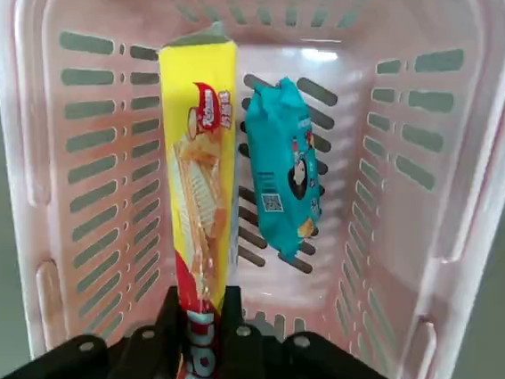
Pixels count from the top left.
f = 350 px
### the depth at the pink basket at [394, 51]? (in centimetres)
19.9 centimetres

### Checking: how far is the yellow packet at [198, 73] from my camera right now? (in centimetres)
11.8 centimetres

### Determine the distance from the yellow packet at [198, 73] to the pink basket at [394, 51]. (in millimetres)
139 millimetres

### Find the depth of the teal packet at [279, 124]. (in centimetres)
22.9 centimetres

